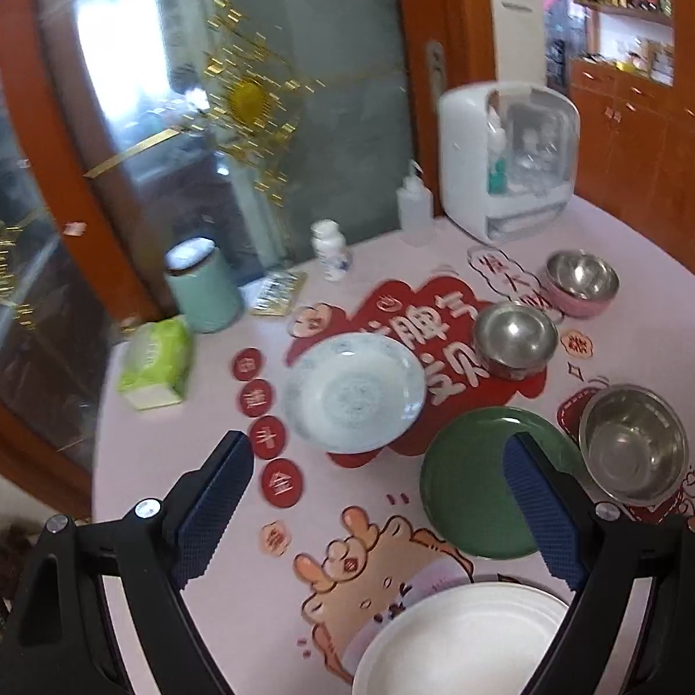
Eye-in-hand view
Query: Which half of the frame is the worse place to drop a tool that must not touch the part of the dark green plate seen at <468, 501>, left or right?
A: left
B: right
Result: B
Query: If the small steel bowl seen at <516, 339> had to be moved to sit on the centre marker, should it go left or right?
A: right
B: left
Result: B
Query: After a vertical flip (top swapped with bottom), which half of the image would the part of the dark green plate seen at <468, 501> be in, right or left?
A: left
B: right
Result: B
